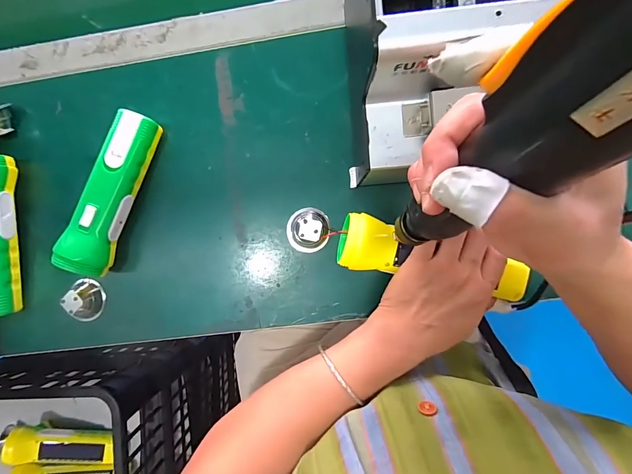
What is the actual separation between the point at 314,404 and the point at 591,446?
0.17m

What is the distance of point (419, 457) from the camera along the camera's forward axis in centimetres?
23.0

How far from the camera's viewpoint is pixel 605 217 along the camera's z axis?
14.4cm

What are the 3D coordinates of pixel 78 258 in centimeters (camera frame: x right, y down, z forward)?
(-22.6, 2.0, 31.0)

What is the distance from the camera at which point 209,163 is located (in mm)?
353

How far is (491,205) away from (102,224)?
323 millimetres

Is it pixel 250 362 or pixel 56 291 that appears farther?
pixel 250 362

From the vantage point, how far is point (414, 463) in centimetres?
22.8

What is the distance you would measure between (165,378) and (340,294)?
1.317ft

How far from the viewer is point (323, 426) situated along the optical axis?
0.900ft

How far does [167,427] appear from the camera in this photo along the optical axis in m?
0.57

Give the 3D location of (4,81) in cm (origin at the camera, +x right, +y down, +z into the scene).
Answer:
(-35.1, -17.5, 35.6)

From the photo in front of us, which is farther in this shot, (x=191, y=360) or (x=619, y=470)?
(x=191, y=360)

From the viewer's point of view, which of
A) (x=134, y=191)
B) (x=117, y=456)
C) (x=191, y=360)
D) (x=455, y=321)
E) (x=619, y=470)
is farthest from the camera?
(x=191, y=360)

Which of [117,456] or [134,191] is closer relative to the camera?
[134,191]

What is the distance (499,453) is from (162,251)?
33.1cm

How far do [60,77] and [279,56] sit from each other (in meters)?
0.24

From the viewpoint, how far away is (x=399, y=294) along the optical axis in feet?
0.98

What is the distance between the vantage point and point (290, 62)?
1.144 ft

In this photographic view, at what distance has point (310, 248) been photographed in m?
0.34

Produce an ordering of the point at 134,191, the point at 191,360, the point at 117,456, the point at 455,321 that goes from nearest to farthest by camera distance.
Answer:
the point at 455,321 < the point at 134,191 < the point at 117,456 < the point at 191,360

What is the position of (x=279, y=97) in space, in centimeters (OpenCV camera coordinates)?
(-4.0, -14.5, 35.1)

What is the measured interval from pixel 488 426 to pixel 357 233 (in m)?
0.16
